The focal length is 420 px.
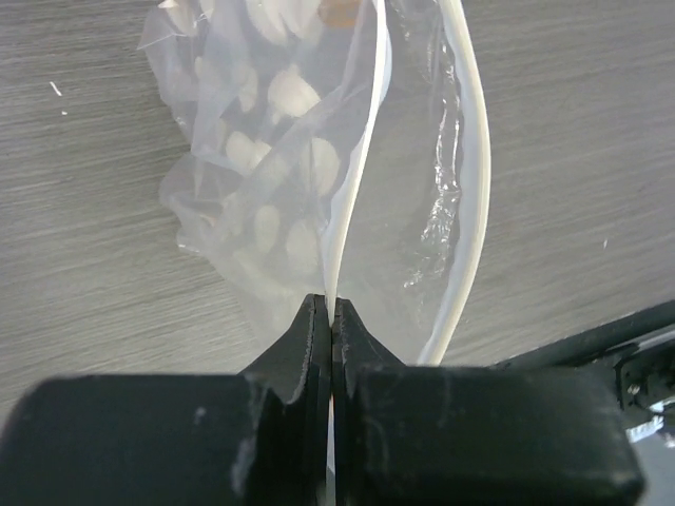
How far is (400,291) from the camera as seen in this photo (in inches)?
15.82

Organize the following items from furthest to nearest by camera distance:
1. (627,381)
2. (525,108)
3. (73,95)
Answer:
(627,381) → (525,108) → (73,95)

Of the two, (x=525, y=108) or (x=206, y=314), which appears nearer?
(x=206, y=314)

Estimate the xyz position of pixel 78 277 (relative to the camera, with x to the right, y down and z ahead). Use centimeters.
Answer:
(-20.5, 1.8, 32.3)

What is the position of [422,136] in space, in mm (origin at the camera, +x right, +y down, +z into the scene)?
(81, -114, 397)

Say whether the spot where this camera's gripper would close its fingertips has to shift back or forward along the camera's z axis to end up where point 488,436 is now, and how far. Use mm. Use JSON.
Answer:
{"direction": "back", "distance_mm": 118}

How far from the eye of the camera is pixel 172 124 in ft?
1.078

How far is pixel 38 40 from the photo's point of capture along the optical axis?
0.974ft

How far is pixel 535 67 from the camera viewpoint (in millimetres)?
415

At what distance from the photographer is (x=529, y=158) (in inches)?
16.79

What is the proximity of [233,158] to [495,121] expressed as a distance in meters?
0.257

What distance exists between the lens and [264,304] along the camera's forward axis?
36.7cm

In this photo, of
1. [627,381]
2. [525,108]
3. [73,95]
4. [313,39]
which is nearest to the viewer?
[73,95]

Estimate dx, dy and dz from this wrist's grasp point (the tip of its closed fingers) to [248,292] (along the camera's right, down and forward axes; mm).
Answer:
(-75, 14, 213)

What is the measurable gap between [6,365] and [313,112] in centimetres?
31.5

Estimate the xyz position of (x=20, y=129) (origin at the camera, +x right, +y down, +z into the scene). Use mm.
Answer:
(-233, -93, 300)

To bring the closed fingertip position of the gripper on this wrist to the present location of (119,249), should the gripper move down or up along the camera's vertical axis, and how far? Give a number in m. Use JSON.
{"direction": "up", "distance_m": 0.023}

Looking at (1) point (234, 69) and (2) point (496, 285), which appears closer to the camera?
(1) point (234, 69)

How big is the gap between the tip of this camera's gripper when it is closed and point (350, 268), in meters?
0.239

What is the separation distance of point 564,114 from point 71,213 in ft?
1.555

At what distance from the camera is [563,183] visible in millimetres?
442

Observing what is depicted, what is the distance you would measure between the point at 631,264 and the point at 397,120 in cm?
33.5

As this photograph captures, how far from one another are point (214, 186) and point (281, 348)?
0.276 meters

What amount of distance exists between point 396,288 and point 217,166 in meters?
0.197

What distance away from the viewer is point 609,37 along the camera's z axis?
0.436 meters

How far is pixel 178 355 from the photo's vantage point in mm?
352

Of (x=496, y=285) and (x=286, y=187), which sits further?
(x=496, y=285)
